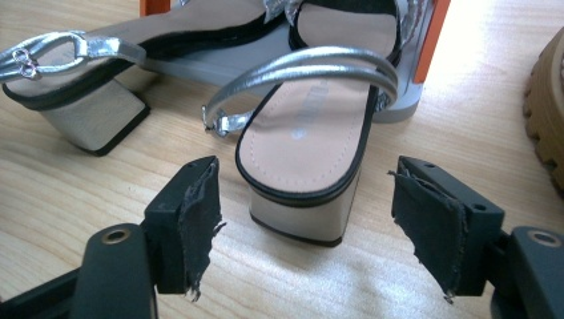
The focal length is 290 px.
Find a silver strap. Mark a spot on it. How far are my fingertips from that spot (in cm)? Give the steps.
Where the fingertips would meet: pixel (304, 181), depth: about 11.2 cm
Silver strap: pixel (20, 67), depth: about 14.9 cm
Ahead = object depth - fingertip depth = 14.9 - 11.2 = 3.7 cm
Right of the fingertips: about -14.4 cm
Down from the fingertips: about -5.6 cm
Distance = sqrt(ahead^2 + right^2 + down^2) = sqrt(3.7^2 + (-14.4)^2 + (-5.6)^2) = 15.9 cm
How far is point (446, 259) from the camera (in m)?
0.074
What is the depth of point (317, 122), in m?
0.125
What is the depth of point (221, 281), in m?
0.140
